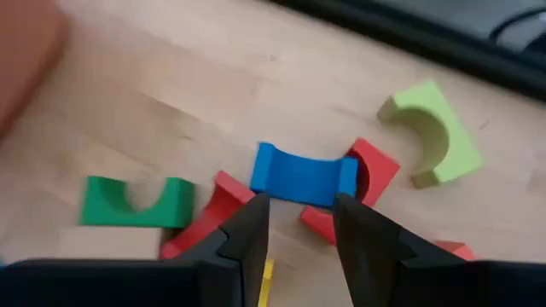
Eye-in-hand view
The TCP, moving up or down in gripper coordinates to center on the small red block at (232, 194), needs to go 2.5 cm down.
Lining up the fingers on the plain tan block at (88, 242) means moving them 12.0 cm to the left and 4.9 cm down.
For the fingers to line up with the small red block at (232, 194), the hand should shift 3.6 cm to the left.
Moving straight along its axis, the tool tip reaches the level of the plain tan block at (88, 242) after 3.6 cm.
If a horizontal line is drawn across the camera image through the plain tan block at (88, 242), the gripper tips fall above it.
